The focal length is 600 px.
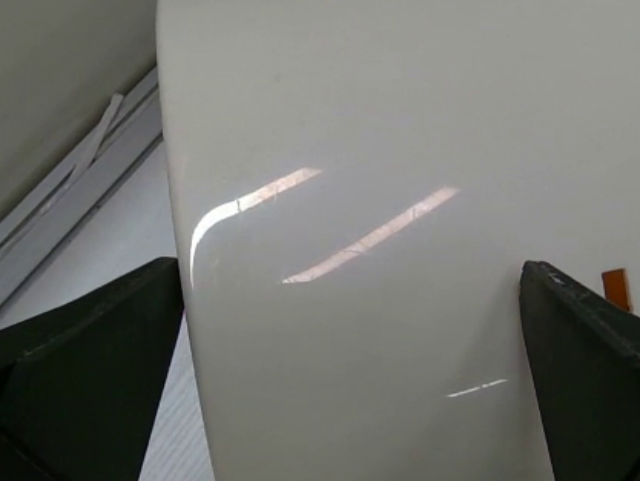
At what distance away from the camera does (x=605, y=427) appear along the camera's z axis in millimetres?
92

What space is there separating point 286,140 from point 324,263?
0.03 metres

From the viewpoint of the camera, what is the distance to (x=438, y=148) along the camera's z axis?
140mm

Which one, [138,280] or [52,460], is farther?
[138,280]

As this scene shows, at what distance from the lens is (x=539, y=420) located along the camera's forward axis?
143 mm

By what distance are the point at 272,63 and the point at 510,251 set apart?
0.241 feet

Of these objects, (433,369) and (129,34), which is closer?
(433,369)

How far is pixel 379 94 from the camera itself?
5.67 inches

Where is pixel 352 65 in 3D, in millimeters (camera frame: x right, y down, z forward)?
(8, -43, 148)

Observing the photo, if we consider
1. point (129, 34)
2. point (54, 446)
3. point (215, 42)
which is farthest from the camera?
point (129, 34)

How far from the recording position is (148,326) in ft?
0.43

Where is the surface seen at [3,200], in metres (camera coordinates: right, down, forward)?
(-0.211, -0.027, 0.418)

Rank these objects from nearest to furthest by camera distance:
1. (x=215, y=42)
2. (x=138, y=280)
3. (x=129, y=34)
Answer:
(x=138, y=280), (x=215, y=42), (x=129, y=34)

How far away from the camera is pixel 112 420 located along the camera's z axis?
0.12m

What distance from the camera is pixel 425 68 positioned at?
5.78 inches

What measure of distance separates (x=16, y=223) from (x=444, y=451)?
367mm

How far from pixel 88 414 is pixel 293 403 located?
4.4cm

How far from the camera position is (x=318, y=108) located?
143 millimetres

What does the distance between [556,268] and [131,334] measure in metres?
0.09

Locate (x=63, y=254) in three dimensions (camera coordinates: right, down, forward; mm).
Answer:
(-163, 8, 400)

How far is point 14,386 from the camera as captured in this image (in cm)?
8.6

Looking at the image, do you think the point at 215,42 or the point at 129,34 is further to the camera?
the point at 129,34

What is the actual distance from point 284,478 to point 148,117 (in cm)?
35.4
